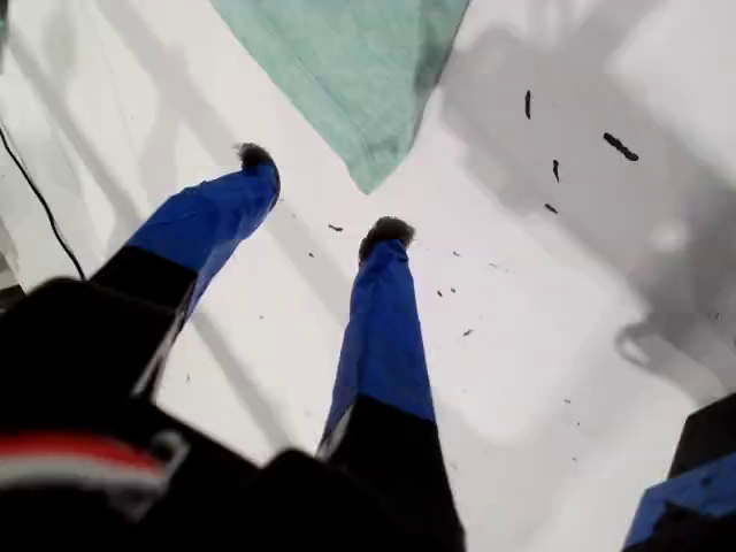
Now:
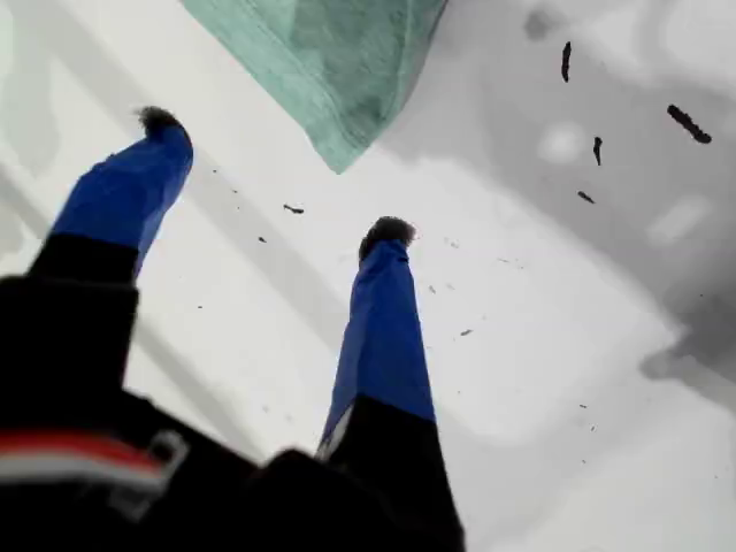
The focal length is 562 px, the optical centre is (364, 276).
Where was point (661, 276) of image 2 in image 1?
[615, 274]
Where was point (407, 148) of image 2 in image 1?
[419, 174]
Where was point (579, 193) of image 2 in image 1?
[545, 205]
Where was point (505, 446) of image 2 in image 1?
[507, 447]
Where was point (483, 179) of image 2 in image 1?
[475, 197]
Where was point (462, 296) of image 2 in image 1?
[464, 298]
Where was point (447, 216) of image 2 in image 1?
[450, 228]
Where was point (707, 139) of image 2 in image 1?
[635, 158]
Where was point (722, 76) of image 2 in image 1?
[638, 110]
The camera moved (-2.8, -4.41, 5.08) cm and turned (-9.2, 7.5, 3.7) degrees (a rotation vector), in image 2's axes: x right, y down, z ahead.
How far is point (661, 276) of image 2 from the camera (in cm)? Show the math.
Match in image 1: (615, 274)
Lens distortion: small
Corrected for the turn = (615, 274) rotated by (9.2, -7.5, -3.7) degrees = (531, 172)
Shift in x = 531 - 661 = -130 px
Pixels from centre = 531 - 364 = 167 px
Depth = (focal length * move right - pixels from centre * move ahead) / shift = (562 * (-2.8) - 167 * 5.08) / (-130) = (-1573.6 - 848.36) / (-130) = -2421.96 / (-130) = 18.6 cm
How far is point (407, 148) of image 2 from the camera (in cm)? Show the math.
Match in image 1: (419, 174)
Lens distortion: small
Corrected for the turn = (419, 174) rotated by (9.2, -7.5, -3.7) degrees = (336, 77)
Shift in x = 336 - 407 = -71 px
Pixels from centre = 336 - 364 = -28 px
Depth = (focal length * move right - pixels from centre * move ahead) / shift = (562 * (-2.8) - (-28) * 5.08) / (-71) = (-1573.6 - (-142.24)) / (-71) = -1431.36 / (-71) = 20.2 cm
